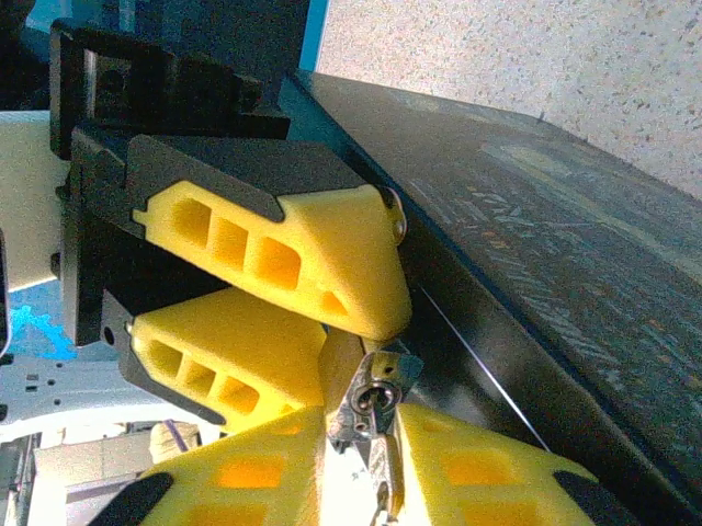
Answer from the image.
Aligning the claw with the key at 383,466 in the tool frame takes 0.2 inches to the right and 0.2 inches down.
Right now, the padlock at 378,398 is 0.3 inches from the gripper tips.
